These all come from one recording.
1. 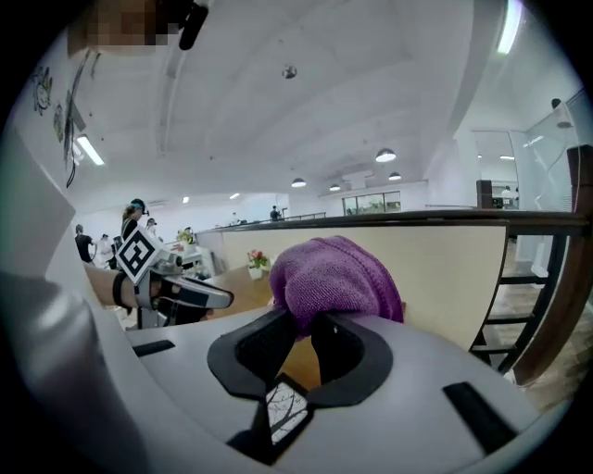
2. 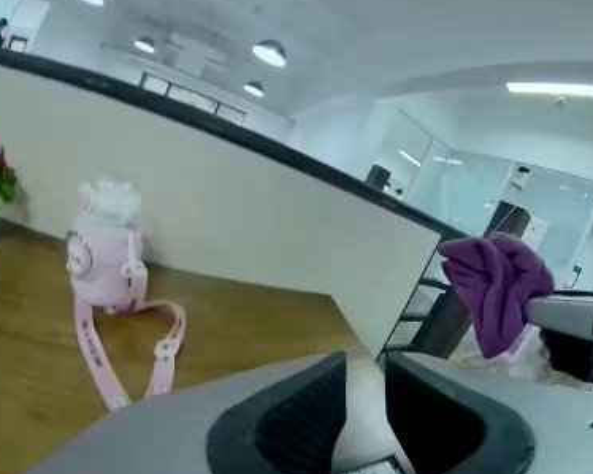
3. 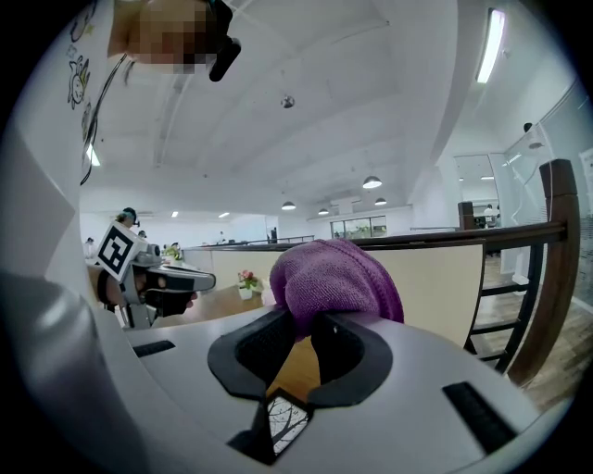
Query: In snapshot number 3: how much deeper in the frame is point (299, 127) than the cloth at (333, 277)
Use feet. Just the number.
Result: 8.9
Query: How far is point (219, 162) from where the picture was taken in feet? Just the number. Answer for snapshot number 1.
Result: 12.2
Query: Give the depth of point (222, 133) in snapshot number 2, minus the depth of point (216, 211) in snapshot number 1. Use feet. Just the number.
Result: -15.0
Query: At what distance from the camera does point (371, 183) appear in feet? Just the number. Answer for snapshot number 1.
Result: 17.2
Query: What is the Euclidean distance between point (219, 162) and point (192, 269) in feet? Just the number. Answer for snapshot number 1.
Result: 12.7
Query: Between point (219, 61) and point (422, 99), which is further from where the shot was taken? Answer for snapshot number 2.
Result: point (219, 61)
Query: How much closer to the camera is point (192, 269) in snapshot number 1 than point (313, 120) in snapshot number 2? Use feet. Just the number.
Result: 11.0
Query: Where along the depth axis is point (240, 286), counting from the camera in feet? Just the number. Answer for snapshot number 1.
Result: 2.2
